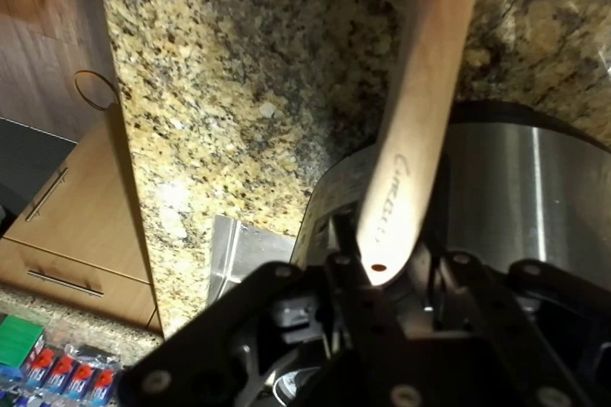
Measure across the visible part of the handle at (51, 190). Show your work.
Physical size ≈ 20.0 cm
Opposite edges: (28, 221), (68, 169)
Size in pixels = √((68 - 28)² + (221 - 169)²) = 66 px
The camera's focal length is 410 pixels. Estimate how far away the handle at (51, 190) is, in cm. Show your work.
Depth = focal length × physical size / size in pixels = 410 × 20.0 / 66 = 124.2 cm
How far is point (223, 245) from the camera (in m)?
0.547
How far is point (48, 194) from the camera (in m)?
1.244
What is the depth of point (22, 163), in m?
2.175
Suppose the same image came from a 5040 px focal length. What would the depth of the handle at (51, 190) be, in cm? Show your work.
Depth = focal length × physical size / size in pixels = 5040 × 20.0 / 66 = 1527.3 cm
